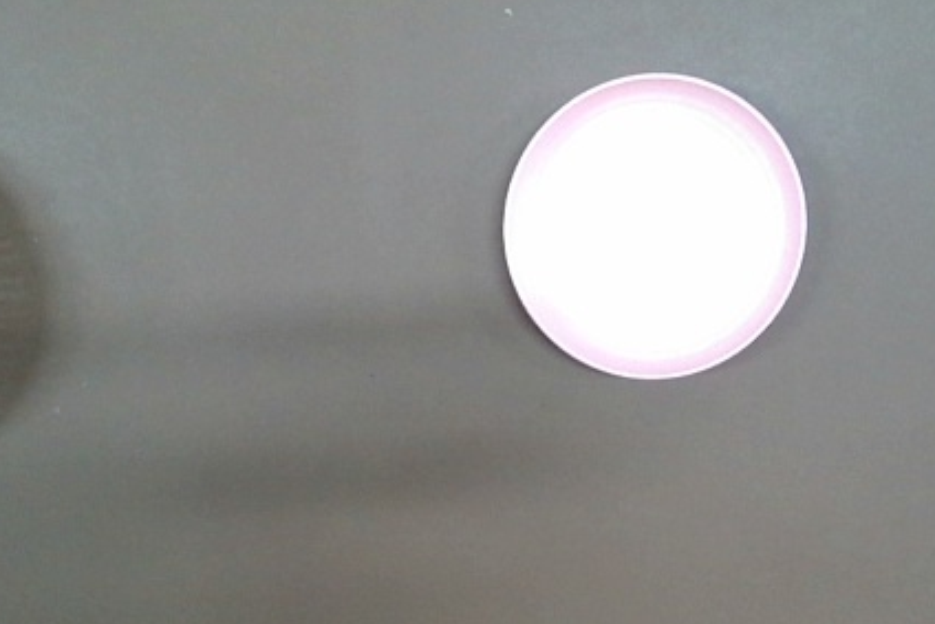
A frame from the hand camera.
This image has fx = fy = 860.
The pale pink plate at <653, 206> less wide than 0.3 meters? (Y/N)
Y
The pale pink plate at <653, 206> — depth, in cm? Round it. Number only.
56
